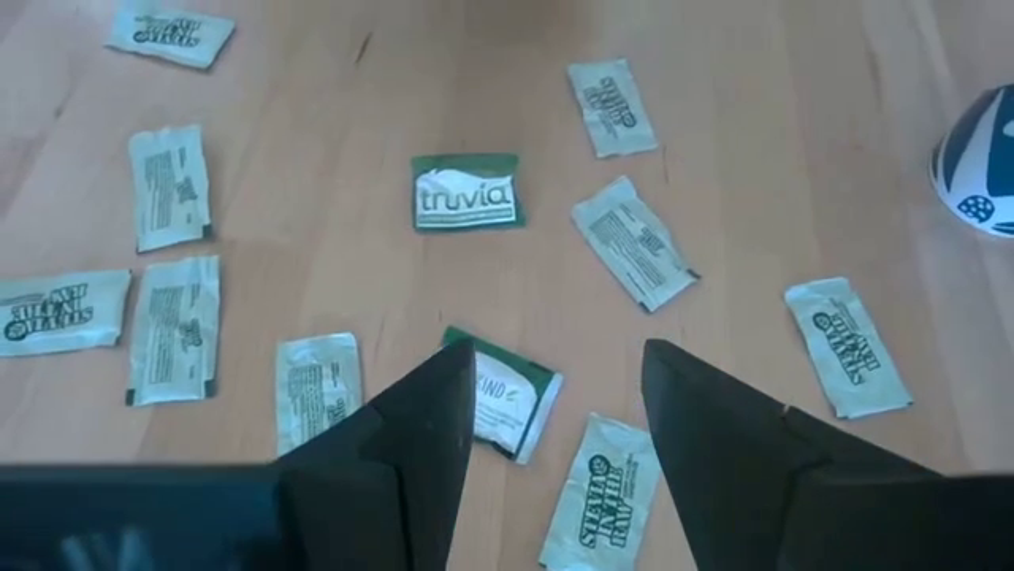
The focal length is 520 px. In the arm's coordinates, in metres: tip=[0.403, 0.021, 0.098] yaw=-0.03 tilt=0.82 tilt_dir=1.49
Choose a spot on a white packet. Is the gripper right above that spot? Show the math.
White packet: at (60, 311)
Where the gripper would land: (517, 448)
Gap right in the image ≈ -0.192 m
Gap up in the image ≈ 0.051 m
Image right, in the arm's axes = (cos(yaw), sin(yaw)) = (cos(-0.03), sin(-0.03)) = (1.000, -0.030)
Image up, in the arm's axes = (-sin(yaw), cos(yaw)) = (0.030, 1.000)
Move = gap right × image right + gap up × image up = -0.192 × (1.000, -0.030) + 0.051 × (0.030, 1.000) = (-0.190, 0.057) m
Goal = tip + move = (0.403, 0.021) + (-0.190, 0.057) = (0.213, 0.078) m
Length of the move = √((-0.190)² + 0.057²) = 0.198 m
Lined up (within 0.02 m)? 0.198 ≥ 0.02, so no
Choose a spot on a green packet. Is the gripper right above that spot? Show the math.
Green packet: at (466, 199)
Where the gripper would land: (517, 448)
Gap right in the image ≈ -0.024 m
Gap up in the image ≈ 0.111 m
Image right, in the arm's axes = (cos(yaw), sin(yaw)) = (cos(-0.03), sin(-0.03)) = (1.000, -0.030)
Image up, in the arm's axes = (-sin(yaw), cos(yaw)) = (0.030, 1.000)
Move = gap right × image right + gap up × image up = -0.024 × (1.000, -0.030) + 0.111 × (0.030, 1.000) = (-0.021, 0.112) m
Goal = tip + move = (0.403, 0.021) + (-0.021, 0.112) = (0.382, 0.133) m
Length of the move = √((-0.021)² + 0.112²) = 0.114 m
Lined up (within 0.02 m)? 0.114 ≥ 0.02, so no
